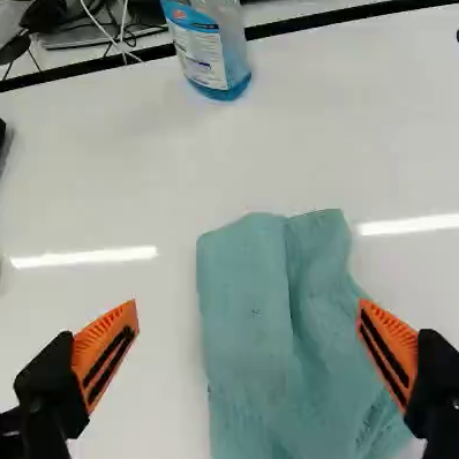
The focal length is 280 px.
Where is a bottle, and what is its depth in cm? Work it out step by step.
Position in the image: (207, 45)
Endpoints: (172, 34), (241, 15)
Apparent size = sqrt((241 - 172)^2 + (34 - 15)^2) = 72 px
Actual size: about 9.3 cm
Depth = focal length * actual size / apparent size = 280 * 9.3 / 72 = 36.2 cm
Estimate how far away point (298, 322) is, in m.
0.252
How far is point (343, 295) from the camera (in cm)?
26.5
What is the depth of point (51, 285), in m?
0.332
